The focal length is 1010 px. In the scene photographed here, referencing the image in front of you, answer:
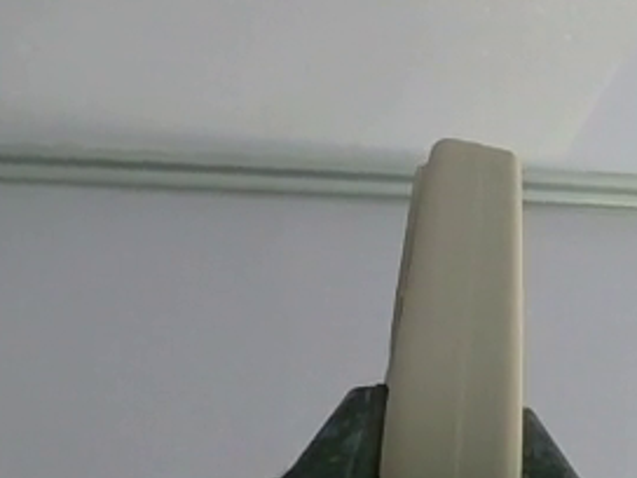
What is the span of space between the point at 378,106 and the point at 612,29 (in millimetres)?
219

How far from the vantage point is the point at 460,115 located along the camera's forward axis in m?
0.894

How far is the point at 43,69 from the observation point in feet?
2.740

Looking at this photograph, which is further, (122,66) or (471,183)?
(122,66)

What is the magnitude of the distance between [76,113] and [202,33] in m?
0.184

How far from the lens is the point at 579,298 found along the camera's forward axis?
3.211ft

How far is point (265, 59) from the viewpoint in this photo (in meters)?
0.812

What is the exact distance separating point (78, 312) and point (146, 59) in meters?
0.267

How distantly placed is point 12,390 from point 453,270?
88.2 centimetres

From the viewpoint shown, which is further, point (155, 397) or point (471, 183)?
point (155, 397)

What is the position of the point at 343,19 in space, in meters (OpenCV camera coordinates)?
(0.021, -0.160, 0.754)

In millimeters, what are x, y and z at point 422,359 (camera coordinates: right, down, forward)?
(11, 13, 105)

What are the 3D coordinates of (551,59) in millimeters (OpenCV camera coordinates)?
(187, -142, 795)

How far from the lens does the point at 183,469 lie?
0.916m

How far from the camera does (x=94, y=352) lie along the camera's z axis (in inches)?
37.43

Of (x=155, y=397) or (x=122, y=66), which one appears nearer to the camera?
(x=122, y=66)

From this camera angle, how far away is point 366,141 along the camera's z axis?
0.948 metres

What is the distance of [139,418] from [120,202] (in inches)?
8.21

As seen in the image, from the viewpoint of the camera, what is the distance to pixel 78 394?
3.077 ft

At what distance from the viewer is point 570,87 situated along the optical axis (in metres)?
0.837

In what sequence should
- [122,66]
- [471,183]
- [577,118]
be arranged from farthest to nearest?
[577,118] > [122,66] > [471,183]

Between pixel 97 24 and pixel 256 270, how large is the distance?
298mm

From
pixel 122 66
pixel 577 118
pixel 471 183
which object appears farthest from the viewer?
pixel 577 118
